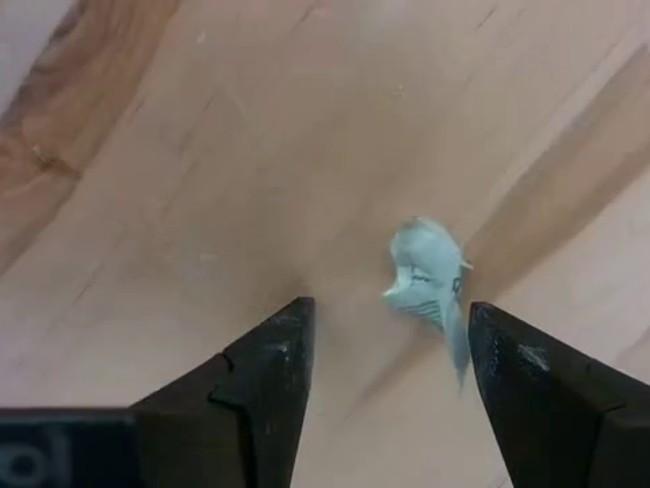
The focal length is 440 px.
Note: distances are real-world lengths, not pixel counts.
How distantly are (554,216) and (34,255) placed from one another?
127 millimetres

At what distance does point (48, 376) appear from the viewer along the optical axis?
10.5cm

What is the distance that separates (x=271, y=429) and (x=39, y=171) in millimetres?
66

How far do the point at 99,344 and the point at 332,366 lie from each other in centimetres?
5.8

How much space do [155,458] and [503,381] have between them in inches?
2.63

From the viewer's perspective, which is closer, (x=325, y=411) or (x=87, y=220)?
(x=87, y=220)

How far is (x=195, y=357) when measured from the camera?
0.368 ft

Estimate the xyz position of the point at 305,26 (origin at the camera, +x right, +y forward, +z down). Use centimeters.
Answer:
(-0.4, 8.7, -4.3)

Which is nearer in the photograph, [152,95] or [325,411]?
[152,95]

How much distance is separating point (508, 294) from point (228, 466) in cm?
9.9

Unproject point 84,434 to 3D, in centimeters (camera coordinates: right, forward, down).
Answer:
(-1.9, 3.6, 1.5)

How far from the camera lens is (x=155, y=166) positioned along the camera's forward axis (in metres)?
0.092

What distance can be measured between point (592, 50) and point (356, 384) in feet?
0.349

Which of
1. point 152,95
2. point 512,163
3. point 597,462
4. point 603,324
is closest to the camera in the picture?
point 597,462

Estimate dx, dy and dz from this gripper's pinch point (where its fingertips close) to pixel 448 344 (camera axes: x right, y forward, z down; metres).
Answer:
(0.017, 0.016, 0.009)

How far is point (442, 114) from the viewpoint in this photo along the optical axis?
100 mm

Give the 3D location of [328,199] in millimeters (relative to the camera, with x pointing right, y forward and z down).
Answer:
(1, 102, -10)

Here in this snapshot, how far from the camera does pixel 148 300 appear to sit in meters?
0.103

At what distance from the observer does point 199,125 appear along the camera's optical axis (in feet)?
0.296

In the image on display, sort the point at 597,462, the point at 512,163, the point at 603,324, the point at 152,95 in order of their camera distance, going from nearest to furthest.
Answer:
1. the point at 597,462
2. the point at 152,95
3. the point at 512,163
4. the point at 603,324

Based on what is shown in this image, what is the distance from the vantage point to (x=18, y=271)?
0.095 metres

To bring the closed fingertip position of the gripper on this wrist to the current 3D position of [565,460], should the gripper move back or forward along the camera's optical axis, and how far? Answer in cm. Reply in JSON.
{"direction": "back", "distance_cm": 4.5}

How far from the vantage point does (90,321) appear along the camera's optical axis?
0.102 meters

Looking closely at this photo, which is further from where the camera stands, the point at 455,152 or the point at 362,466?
the point at 362,466

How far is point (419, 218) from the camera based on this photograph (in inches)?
4.32

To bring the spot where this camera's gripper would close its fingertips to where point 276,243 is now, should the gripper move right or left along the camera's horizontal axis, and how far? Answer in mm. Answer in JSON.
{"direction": "left", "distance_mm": 30}

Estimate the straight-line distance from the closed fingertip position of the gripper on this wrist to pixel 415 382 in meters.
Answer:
0.033
